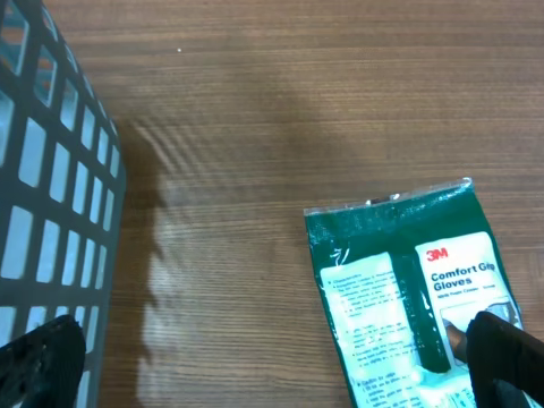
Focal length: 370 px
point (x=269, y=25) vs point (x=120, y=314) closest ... Point (x=120, y=314)
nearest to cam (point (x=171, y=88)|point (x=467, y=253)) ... Point (x=467, y=253)
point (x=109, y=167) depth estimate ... 0.243m
